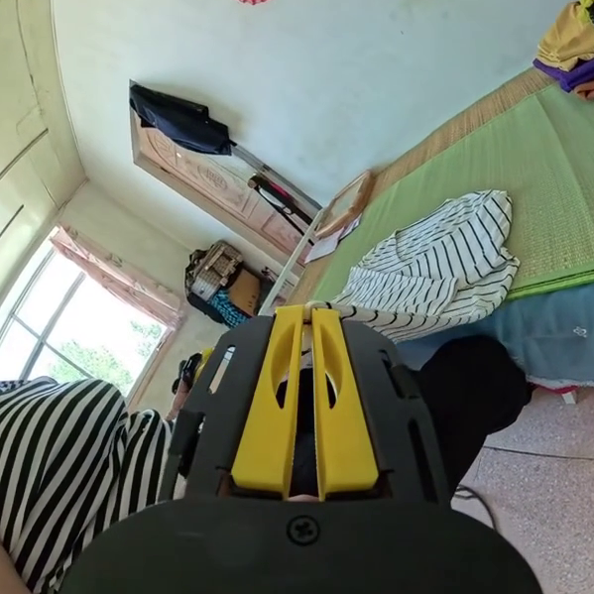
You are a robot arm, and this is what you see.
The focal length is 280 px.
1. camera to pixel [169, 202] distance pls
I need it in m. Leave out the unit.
3.082
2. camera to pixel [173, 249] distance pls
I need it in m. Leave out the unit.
3.835
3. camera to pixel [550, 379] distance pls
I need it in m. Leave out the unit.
0.430
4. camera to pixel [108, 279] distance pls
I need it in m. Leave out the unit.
3.353
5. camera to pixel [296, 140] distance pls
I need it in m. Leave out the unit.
1.649
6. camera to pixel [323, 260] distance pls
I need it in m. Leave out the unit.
1.526
